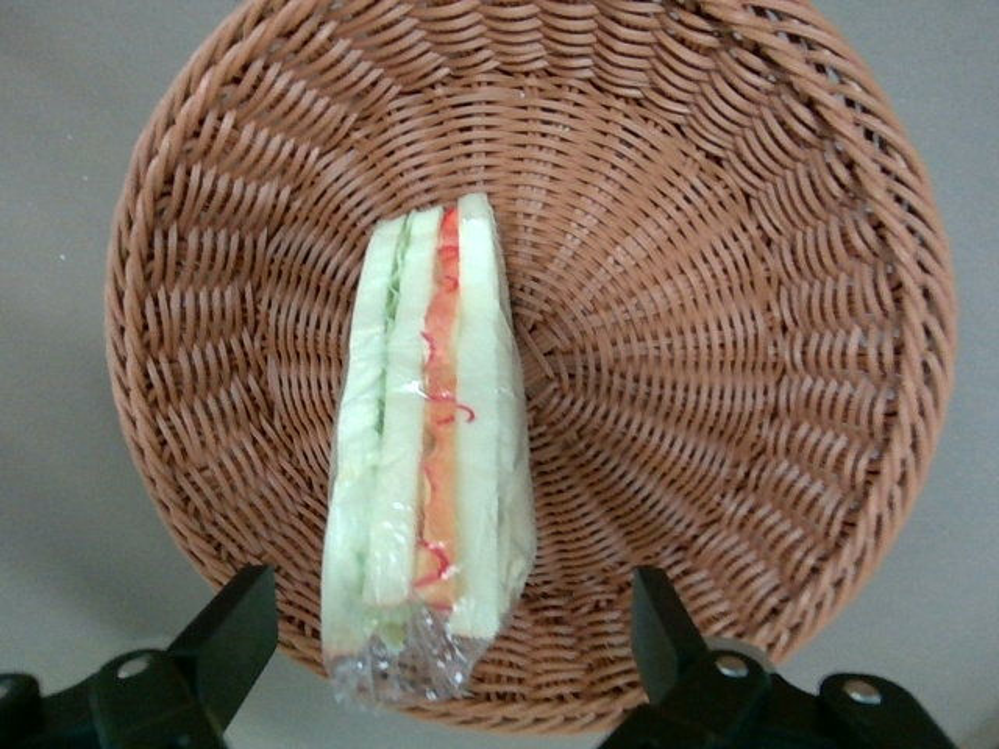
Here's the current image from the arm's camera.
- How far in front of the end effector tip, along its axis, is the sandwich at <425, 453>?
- 0.5 inches
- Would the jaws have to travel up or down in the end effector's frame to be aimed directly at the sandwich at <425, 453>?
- up
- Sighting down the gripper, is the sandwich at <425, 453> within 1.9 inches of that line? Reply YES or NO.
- YES
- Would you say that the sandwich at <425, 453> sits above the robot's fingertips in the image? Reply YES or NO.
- YES
